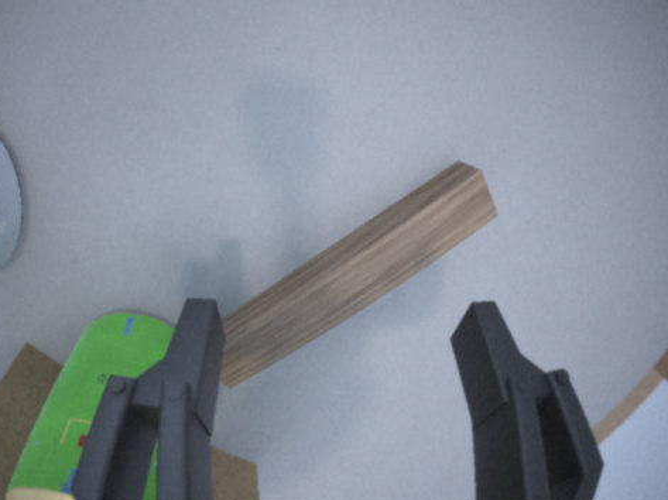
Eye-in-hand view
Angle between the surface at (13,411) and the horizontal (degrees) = 90 degrees
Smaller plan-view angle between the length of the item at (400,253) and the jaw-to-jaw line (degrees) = 36 degrees
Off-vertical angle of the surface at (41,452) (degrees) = 0 degrees
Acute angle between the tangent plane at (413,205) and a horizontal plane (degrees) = 90 degrees
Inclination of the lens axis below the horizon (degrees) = 63 degrees
